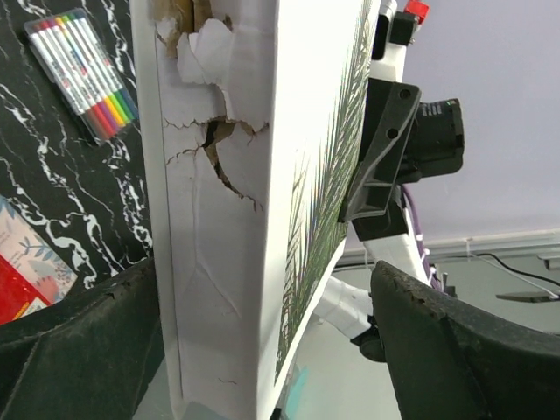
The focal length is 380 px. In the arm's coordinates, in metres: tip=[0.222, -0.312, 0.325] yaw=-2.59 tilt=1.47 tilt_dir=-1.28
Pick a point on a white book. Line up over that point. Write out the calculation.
White book: pixel (253, 66)
Where the gripper would land: left of the image
Error right in the image ~ -0.078 m (measured in the arm's xy plane; from this camera angle, the point appears right of the landing spot)
Error up in the image ~ 0.017 m
Image right, in the arm's axes = (cos(yaw), sin(yaw)) = (cos(-2.59), sin(-2.59)) = (-0.852, -0.524)
Image up, in the arm's axes = (-sin(yaw), cos(yaw)) = (0.524, -0.852)
Move = error right * image right + error up * image up = -0.078 * (-0.852, -0.524) + 0.017 * (0.524, -0.852) = (0.075, 0.026) m
Target = tip + move = (0.222, -0.312) + (0.075, 0.026) = (0.297, -0.286) m
Length of the move = sqrt(0.075**2 + 0.026**2) = 0.079 m
Already lined up (within 0.02 m)? 0.079 >= 0.02, so no
